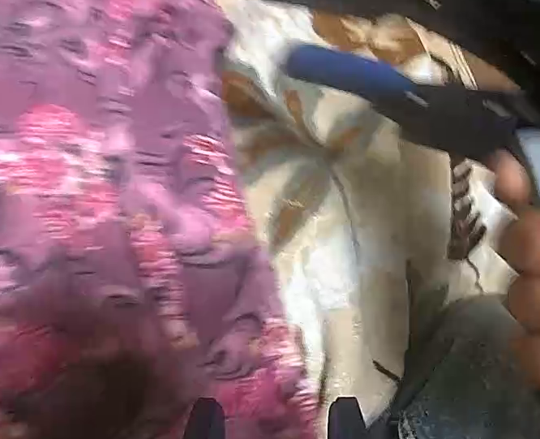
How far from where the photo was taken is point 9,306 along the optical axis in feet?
0.495

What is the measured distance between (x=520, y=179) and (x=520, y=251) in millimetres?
23

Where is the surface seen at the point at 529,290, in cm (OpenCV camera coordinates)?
(8.6, 2.2, 14.9)

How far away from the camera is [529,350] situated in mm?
148

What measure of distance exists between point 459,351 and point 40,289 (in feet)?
0.793

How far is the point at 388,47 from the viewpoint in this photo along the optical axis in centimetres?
43.4

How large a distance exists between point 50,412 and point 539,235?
0.560 feet

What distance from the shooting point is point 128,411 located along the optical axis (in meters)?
0.167

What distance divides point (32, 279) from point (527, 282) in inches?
6.61

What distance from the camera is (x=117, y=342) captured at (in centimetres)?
17.1

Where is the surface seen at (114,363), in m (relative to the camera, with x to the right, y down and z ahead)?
(-0.056, 0.050, 0.168)

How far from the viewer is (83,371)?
160 mm

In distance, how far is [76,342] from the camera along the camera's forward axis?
0.530 ft

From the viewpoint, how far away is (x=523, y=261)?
14.8 centimetres

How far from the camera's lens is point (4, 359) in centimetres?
14.5

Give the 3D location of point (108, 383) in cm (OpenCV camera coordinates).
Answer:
(-5.8, 5.7, 16.5)
